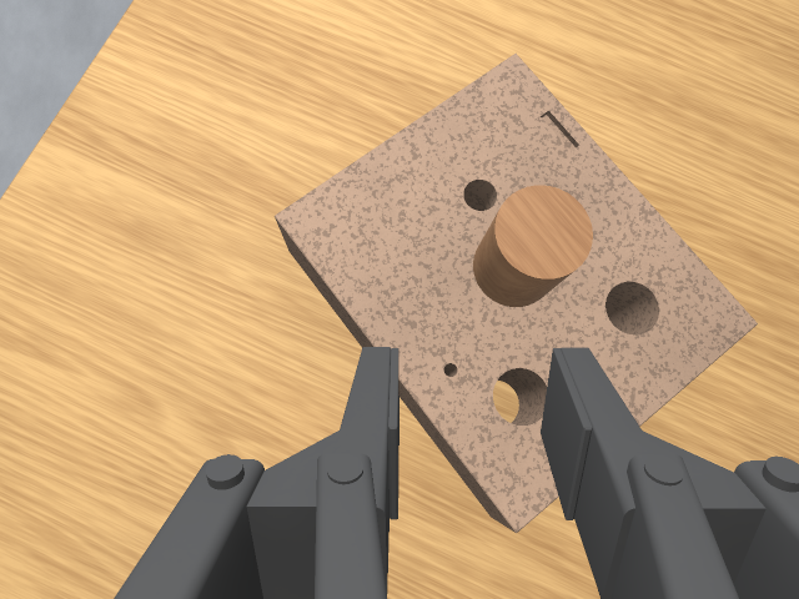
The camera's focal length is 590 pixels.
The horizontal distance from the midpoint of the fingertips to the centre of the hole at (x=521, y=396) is 4 centimetres.
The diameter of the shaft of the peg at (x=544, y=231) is 4 centimetres.
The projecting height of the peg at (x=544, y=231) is 5 centimetres.
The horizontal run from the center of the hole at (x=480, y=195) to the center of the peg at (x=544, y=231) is 4 centimetres.
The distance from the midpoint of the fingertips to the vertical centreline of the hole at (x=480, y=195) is 10 centimetres.
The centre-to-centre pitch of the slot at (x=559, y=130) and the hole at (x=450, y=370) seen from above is 12 centimetres.
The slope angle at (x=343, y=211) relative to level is 0 degrees.
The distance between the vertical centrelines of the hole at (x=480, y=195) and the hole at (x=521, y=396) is 9 centimetres.
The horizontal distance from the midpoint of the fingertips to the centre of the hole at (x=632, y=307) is 10 centimetres.
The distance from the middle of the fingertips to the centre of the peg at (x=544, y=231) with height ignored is 8 centimetres.
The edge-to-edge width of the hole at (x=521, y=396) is 2 centimetres.
